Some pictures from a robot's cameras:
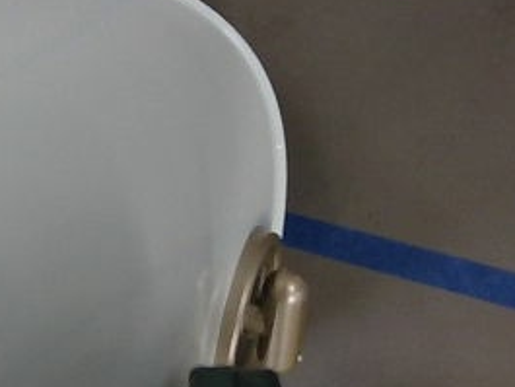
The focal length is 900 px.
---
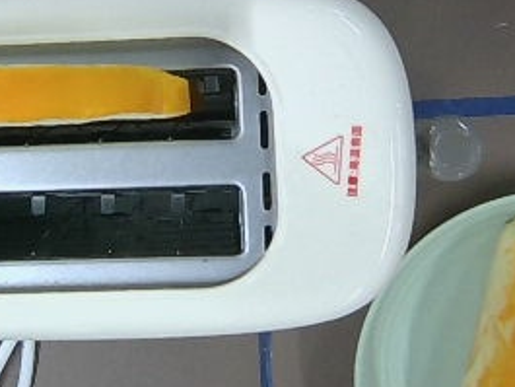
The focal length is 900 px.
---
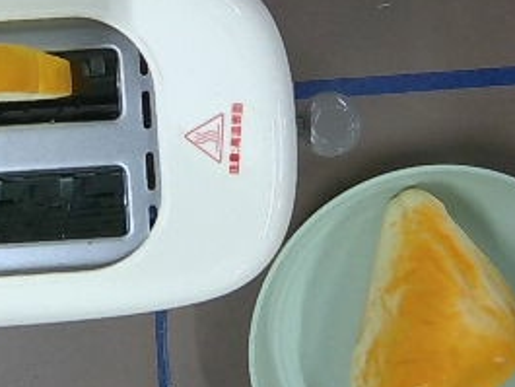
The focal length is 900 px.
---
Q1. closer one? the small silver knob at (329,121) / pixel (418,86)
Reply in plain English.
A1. Looking at the small silver knob at (329,121) and pixel (418,86), the camera sits closer to the small silver knob at (329,121).

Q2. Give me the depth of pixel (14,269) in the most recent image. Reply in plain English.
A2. Seen from the camera, pixel (14,269) in the most recent image lies at a depth of 31.9cm.

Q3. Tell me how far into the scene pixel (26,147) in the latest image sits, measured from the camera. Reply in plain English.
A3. The camera depth at pixel (26,147) in the latest image is 31.0cm.

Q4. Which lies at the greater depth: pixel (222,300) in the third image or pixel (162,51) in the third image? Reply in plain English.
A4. When pixel (222,300) in the third image and pixel (162,51) in the third image are compared by camera distance, the farther is pixel (222,300) in the third image.

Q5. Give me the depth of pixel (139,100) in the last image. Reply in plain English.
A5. As far as I can tell, pixel (139,100) in the last image is 31.3cm from the camera.

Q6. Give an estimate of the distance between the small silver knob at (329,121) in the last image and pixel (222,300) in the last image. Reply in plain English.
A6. From the small silver knob at (329,121) in the last image to pixel (222,300) in the last image it is 19.1cm.

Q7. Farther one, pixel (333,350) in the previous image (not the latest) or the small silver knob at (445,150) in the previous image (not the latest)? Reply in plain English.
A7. As for pixel (333,350) in the previous image (not the latest) and the small silver knob at (445,150) in the previous image (not the latest), the farther away is pixel (333,350) in the previous image (not the latest).

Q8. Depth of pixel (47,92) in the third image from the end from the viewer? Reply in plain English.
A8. The distance from the camera to pixel (47,92) in the third image from the end is 14.5cm.

